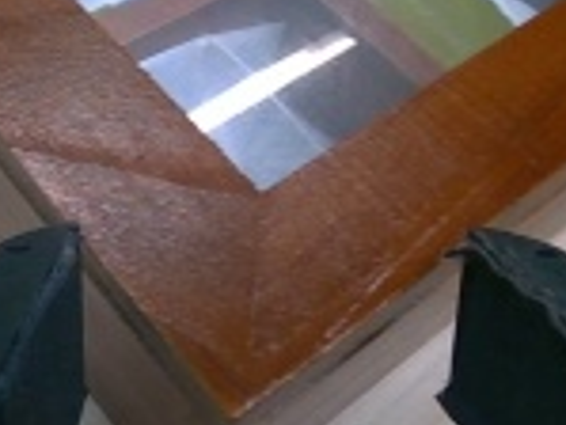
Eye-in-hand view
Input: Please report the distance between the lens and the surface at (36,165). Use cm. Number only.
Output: 10.3
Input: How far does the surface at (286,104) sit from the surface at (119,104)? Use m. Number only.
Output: 0.031
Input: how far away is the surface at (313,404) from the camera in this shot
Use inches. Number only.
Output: 5.1
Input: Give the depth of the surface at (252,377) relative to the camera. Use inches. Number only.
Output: 3.9
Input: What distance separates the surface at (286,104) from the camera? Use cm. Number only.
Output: 13.7
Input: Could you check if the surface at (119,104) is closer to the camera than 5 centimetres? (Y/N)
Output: N
